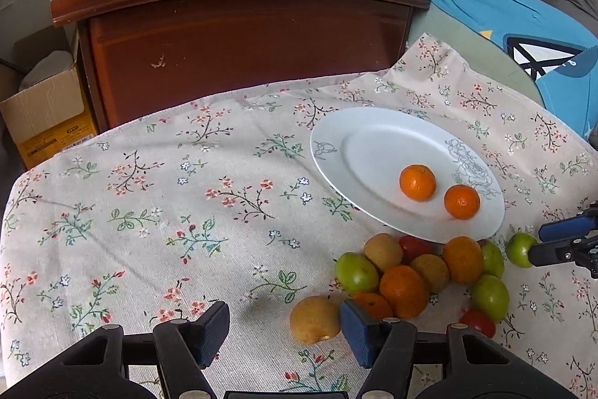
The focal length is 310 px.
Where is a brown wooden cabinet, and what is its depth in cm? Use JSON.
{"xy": [245, 39], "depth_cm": 29.1}
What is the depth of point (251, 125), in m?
0.31
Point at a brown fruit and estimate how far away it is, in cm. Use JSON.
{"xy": [315, 320], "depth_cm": 16.2}
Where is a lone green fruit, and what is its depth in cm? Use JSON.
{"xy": [520, 249], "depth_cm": 21.2}
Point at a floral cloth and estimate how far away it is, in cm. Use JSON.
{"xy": [161, 215], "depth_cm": 22.5}
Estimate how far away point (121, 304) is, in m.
0.17
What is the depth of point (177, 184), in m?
0.25
